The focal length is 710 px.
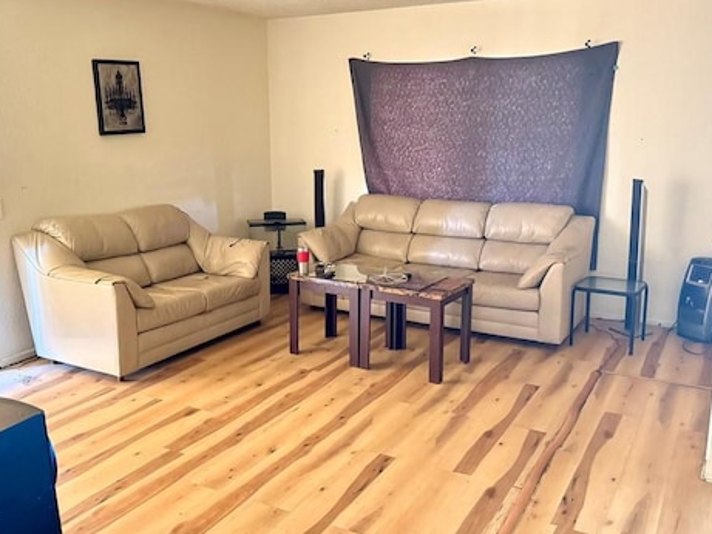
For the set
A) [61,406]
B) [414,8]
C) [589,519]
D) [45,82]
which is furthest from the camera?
[414,8]

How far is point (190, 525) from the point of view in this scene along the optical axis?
8.51ft

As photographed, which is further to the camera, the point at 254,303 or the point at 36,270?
the point at 254,303

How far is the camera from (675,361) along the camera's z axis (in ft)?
14.2

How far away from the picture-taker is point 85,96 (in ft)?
15.1

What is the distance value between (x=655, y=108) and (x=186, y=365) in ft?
11.5

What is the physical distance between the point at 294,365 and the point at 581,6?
314 centimetres

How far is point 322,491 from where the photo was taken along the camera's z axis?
9.30ft

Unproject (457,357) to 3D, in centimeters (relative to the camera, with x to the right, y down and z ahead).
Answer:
(63, 56, 442)

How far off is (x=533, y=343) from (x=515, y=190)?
1258 millimetres

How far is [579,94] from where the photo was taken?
5.03 m

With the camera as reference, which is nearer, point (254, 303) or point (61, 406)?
point (61, 406)

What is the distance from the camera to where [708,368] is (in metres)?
4.25

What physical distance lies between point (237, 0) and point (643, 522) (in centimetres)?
427

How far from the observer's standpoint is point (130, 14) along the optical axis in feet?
15.9

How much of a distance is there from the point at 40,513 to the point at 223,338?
3.39 meters

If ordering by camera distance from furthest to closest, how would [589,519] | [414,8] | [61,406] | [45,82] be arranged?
[414,8], [45,82], [61,406], [589,519]

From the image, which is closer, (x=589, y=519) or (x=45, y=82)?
(x=589, y=519)

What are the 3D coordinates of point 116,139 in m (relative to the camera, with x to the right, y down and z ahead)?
(-1.65, -0.88, 4.84)

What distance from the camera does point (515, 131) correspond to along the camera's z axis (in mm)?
5256

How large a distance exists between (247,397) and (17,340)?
162cm

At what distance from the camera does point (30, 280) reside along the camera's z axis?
4153 mm

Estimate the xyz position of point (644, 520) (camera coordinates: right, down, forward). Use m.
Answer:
(1.05, 0.93, 2.64)
